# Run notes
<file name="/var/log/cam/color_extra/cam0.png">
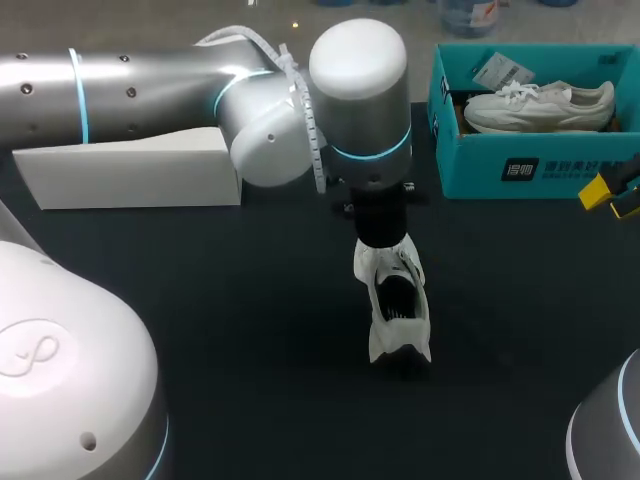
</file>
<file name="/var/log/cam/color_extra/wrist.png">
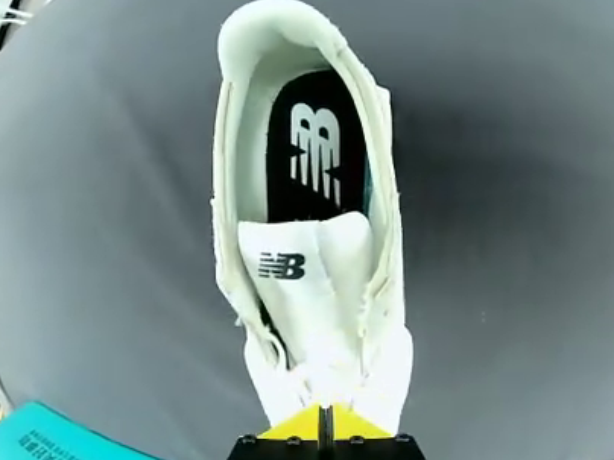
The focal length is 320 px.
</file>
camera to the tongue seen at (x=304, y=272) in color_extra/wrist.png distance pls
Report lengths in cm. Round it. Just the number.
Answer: 12
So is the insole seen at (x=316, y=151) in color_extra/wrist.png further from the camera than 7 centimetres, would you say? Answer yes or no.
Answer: Yes
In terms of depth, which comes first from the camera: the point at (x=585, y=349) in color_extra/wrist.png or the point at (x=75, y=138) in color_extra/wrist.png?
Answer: point at (x=585, y=349) in color_extra/wrist.png
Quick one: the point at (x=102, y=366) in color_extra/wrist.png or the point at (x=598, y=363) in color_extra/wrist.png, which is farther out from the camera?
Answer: point at (x=102, y=366) in color_extra/wrist.png
